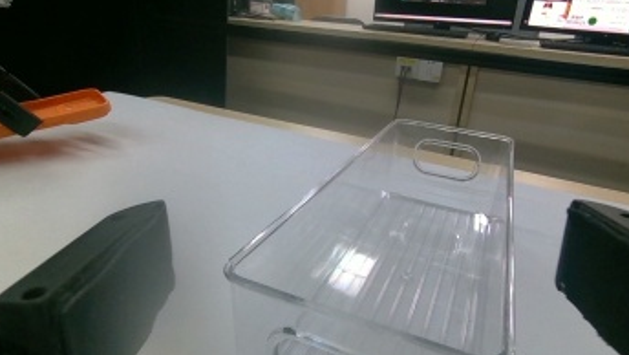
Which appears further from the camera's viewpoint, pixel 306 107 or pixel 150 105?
pixel 306 107

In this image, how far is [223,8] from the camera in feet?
4.493

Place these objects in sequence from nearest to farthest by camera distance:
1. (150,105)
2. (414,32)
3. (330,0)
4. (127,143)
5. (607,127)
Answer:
(127,143) < (150,105) < (607,127) < (414,32) < (330,0)

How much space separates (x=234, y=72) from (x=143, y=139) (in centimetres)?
142.5

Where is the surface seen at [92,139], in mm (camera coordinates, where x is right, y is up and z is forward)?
(-260, 44, 474)

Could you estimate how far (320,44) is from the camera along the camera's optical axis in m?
1.609

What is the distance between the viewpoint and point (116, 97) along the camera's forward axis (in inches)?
25.91

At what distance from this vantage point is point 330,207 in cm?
23.4

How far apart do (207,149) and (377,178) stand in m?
0.225

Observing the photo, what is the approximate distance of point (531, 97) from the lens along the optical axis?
54.22 inches

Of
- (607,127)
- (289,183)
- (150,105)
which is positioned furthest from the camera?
(607,127)

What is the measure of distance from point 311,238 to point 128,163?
0.279m

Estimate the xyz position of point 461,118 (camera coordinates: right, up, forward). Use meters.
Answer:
(0.563, 0.227, 1.500)

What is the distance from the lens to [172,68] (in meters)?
1.537

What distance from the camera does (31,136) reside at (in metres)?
0.471

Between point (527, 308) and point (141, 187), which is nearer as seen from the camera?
point (527, 308)

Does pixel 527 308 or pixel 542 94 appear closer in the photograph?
pixel 527 308

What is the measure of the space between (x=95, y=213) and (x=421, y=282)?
255 mm

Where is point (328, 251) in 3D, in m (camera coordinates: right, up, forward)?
(0.009, -0.047, 0.250)

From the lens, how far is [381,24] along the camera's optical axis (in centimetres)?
183.4

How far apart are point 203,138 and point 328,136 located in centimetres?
18.9

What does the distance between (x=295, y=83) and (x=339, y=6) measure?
1.434m

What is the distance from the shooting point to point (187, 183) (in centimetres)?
37.8
